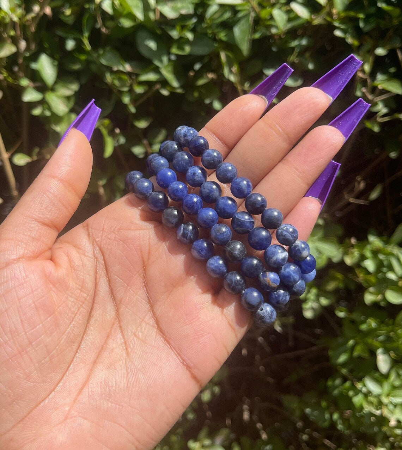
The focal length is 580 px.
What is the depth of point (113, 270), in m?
0.22
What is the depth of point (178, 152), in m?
0.23
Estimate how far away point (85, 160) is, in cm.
21.8
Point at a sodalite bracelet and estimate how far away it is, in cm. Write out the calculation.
Location: (221, 235)
Edge pixels: (159, 154), (295, 297)
Span in the image = sqrt((295 - 159)^2 + (297 - 154)^2) = 197 px
Actual span: about 7.5 cm
Depth = focal length * actual span / span in the image = 580 * 7.5 / 197 = 22.1 cm
